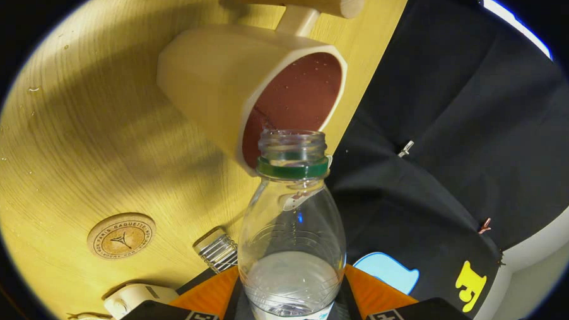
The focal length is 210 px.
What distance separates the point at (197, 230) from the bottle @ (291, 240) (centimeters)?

About 29.8 cm

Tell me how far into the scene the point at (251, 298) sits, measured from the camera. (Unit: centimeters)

About 9.1 cm

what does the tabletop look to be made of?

light wood or wood laminate

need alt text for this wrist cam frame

A gripper holds a clear bottle up to the mouth of a tan mug above a wood-grain table.

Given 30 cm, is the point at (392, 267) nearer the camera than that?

Nope

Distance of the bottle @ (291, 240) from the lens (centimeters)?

About 8.7 cm

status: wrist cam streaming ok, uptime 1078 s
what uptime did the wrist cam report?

It reported an uptime of 1078 s.

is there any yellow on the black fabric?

Yes, there's a small yellow shape on it near the lower right.

